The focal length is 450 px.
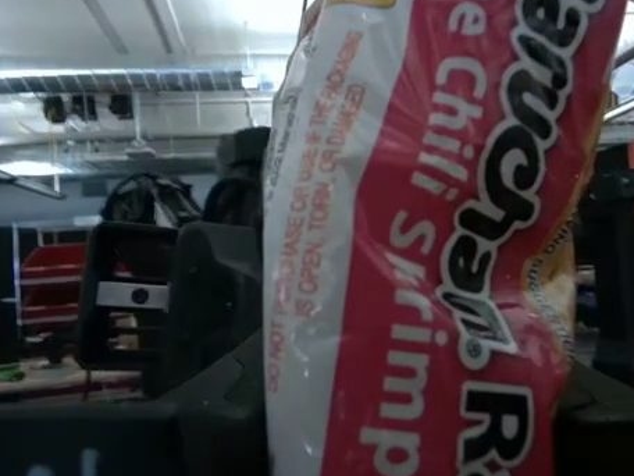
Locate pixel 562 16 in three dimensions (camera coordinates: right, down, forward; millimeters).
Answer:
(37, -33, 65)

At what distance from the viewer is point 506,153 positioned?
0.216 feet

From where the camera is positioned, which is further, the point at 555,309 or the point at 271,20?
the point at 271,20

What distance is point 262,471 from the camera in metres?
0.06

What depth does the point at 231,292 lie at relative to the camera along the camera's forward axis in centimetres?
16.9

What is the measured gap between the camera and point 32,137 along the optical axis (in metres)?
3.37

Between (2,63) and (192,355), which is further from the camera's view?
(2,63)

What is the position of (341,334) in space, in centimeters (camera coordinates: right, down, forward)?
(0.3, 1.3, 6.0)

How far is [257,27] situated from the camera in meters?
2.68

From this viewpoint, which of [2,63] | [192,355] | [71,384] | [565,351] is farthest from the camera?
[2,63]

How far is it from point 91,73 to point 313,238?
3.17 metres

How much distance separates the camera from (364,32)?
6.7 centimetres

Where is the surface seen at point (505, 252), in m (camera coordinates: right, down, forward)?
(0.029, 0.002, 0.067)

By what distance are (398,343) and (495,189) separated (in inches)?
1.07

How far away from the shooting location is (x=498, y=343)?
0.06m

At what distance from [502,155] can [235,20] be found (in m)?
2.90

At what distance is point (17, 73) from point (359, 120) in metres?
3.38

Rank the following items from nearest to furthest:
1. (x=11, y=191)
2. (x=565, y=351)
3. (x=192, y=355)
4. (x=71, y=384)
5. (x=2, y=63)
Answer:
(x=565, y=351), (x=192, y=355), (x=71, y=384), (x=2, y=63), (x=11, y=191)

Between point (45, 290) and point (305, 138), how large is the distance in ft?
13.11

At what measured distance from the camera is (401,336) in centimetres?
6.0

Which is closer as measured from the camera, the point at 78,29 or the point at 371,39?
the point at 371,39

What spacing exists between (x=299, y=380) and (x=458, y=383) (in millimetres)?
21

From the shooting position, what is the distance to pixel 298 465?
60mm
